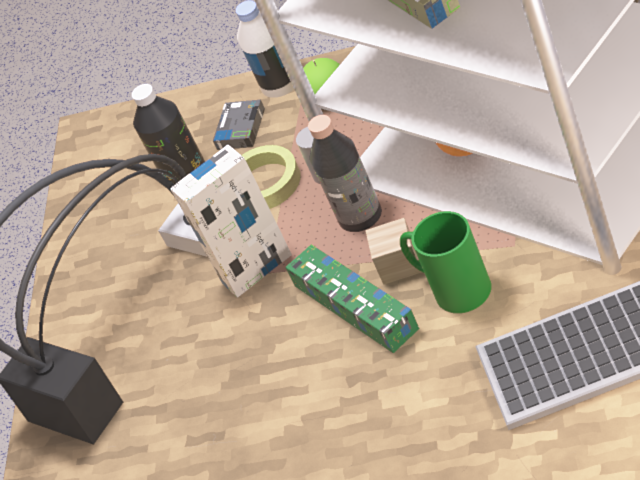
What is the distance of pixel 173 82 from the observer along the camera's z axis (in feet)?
12.182

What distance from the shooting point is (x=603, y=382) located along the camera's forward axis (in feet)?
6.756

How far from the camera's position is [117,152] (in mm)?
2633

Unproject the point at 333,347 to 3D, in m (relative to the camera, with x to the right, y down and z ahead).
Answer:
(0.017, 0.135, 2.245)

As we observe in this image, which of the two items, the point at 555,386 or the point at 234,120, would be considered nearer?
the point at 555,386

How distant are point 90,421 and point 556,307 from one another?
599 mm

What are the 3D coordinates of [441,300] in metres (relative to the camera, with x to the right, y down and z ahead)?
(0.150, 0.075, 2.211)

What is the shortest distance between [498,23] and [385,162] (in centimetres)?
39.1

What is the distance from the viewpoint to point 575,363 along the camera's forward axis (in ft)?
6.845

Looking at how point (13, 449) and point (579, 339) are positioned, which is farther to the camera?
point (13, 449)

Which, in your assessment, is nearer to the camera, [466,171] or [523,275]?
[523,275]

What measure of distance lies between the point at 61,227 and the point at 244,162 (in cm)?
42.4

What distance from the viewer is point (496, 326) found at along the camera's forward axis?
2.184 m

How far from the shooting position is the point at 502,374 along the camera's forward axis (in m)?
2.109

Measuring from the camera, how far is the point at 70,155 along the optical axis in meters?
2.663

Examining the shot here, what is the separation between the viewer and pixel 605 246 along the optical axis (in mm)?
2142

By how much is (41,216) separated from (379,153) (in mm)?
1287
